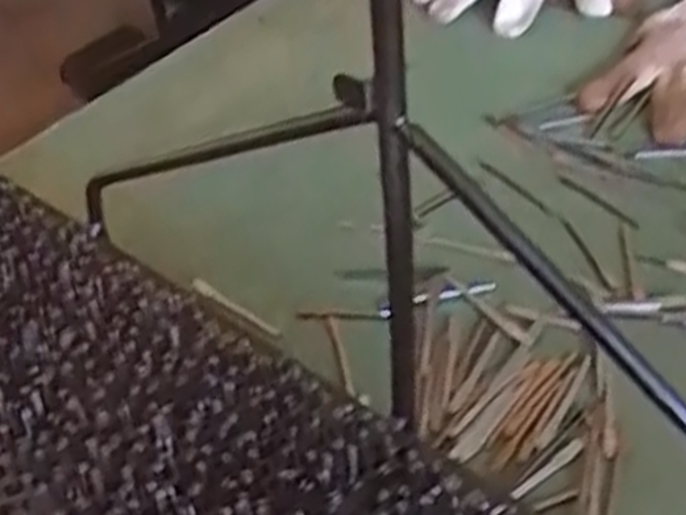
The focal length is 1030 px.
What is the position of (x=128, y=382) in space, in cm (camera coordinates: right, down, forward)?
(-9.1, 5.3, 44.0)

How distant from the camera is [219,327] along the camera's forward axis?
1.531 ft

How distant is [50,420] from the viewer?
42.7 cm

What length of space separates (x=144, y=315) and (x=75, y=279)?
0.150 feet

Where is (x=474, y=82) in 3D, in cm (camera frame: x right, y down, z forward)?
(9.9, -13.2, 77.1)

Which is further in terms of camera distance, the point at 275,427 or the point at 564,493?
the point at 564,493

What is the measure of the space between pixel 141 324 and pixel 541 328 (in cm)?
21.8

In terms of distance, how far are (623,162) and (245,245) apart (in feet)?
0.816

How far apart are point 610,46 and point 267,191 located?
12.67 inches

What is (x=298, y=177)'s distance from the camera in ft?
2.012

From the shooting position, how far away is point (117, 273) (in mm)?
496

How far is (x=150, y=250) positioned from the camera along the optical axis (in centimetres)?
61.2

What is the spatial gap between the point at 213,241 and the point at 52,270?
0.142 m

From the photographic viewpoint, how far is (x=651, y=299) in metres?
0.565

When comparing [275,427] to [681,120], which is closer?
[275,427]

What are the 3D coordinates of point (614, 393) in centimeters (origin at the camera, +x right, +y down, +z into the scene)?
(13.6, 6.8, 51.6)

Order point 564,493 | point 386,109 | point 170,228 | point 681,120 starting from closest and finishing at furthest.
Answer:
point 386,109 < point 564,493 < point 170,228 < point 681,120

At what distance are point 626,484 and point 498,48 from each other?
0.395 m

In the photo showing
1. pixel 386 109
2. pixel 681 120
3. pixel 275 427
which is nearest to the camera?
pixel 386 109

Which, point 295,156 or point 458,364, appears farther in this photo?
point 295,156

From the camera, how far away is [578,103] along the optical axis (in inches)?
27.46

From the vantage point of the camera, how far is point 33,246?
1.686 ft

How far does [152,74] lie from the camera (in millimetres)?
779
